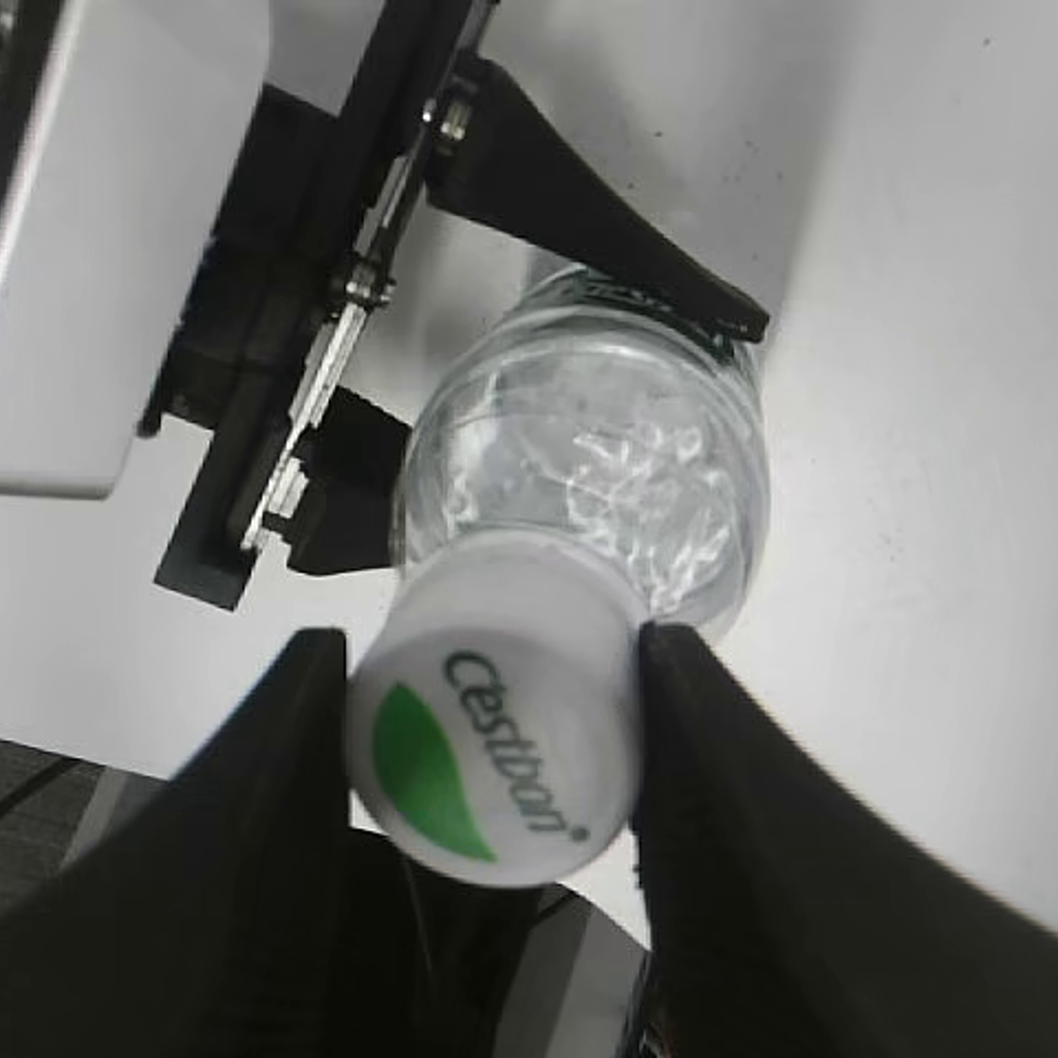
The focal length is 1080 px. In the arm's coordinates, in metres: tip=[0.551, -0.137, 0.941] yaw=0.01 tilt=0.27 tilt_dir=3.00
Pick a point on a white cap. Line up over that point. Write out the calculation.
White cap: at (494, 699)
Going straight down, the gripper lands at: (497, 714)
Gap right in the image ≈ 0.003 m
Gap up in the image ≈ 0.013 m
Image right, in the arm's axes = (cos(yaw), sin(yaw)) = (cos(0.01), sin(0.01)) = (1.000, 0.010)
Image up, in the arm's axes = (-sin(yaw), cos(yaw)) = (-0.010, 1.000)
Move = gap right × image right + gap up × image up = 0.003 × (1.000, 0.010) + 0.013 × (-0.010, 1.000) = (0.003, 0.013) m
New position = tip + move = (0.551, -0.137) + (0.003, 0.013) = (0.554, -0.124) m
Length of the move = √(0.003² + 0.013²) = 0.013 m
Lined up to begin with (within 0.02 m)? 0.013 < 0.02, so yes
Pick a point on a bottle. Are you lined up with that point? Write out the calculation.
Bottle: at (583, 490)
Going straight down, the gripper lands at: (497, 714)
Gap right in the image ≈ 0.003 m
Gap up in the image ≈ 0.014 m
Image right, in the arm's axes = (cos(yaw), sin(yaw)) = (cos(0.01), sin(0.01)) = (1.000, 0.010)
Image up, in the arm's axes = (-sin(yaw), cos(yaw)) = (-0.010, 1.000)
Move = gap right × image right + gap up × image up = 0.003 × (1.000, 0.010) + 0.014 × (-0.010, 1.000) = (0.003, 0.014) m
New position = tip + move = (0.551, -0.137) + (0.003, 0.014) = (0.554, -0.123) m
Length of the move = √(0.003² + 0.014²) = 0.014 m
Lined up (within 0.02 m)? 0.014 < 0.02, so yes
